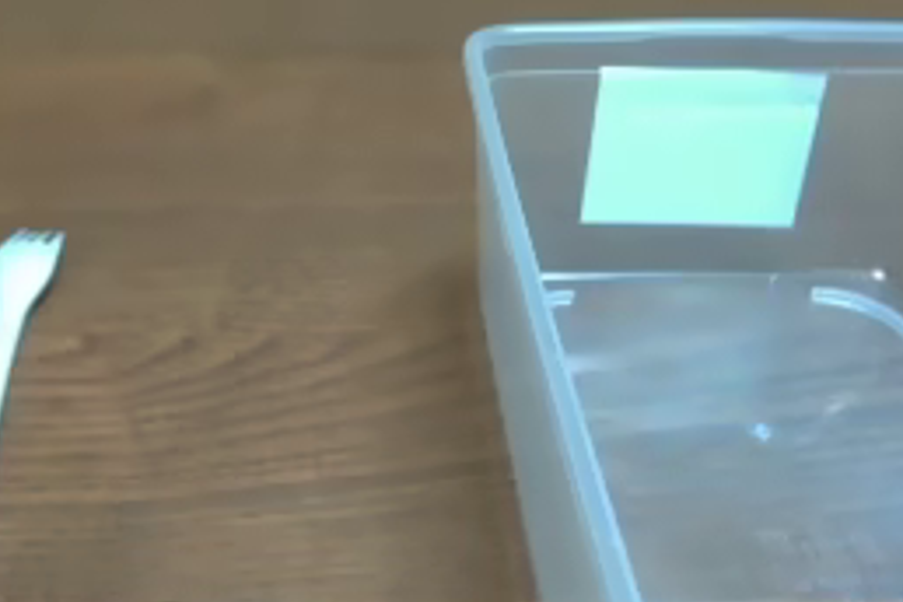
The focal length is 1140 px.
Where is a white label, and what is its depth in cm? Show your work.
Location: (705, 141)
Opposite edges: (589, 147), (813, 147)
Apparent span = 813 - 589 = 224 px
Physical span ≈ 8.2 cm
Depth = focal length × physical span / apparent span = 1140 × 8.2 / 224 = 41.7 cm
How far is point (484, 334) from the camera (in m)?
0.408
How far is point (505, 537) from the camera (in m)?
0.327
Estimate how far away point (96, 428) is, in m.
0.363
